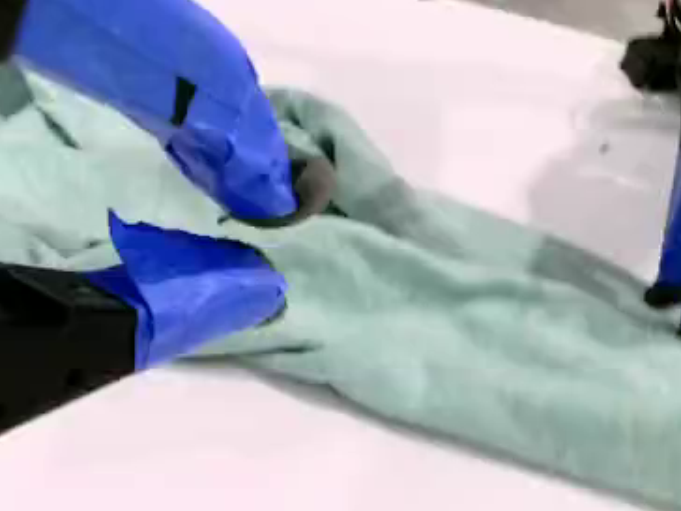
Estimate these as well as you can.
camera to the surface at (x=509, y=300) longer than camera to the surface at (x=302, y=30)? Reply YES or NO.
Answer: NO
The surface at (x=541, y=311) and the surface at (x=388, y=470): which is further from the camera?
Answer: the surface at (x=541, y=311)
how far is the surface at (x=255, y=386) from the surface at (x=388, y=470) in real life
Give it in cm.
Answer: 4.5 cm
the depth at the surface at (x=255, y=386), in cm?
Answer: 21.8 cm
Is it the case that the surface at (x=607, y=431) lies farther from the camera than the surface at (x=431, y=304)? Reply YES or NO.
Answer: NO
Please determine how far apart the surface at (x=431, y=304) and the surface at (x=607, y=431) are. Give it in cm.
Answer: 6.6 cm
